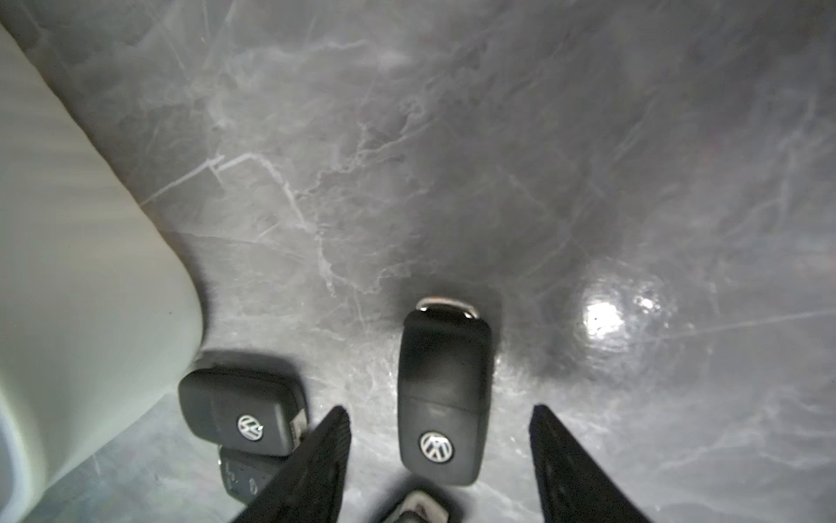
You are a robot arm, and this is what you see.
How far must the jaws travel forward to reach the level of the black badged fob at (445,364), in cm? That'd be 1.1 cm.
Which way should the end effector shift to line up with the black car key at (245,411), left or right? From what I can see, left.
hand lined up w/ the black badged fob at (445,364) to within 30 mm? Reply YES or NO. YES
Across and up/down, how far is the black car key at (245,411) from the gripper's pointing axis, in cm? It's 8.1 cm left and 2.7 cm down in the gripper's frame.
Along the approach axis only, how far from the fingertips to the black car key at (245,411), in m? Roughly 0.024 m.
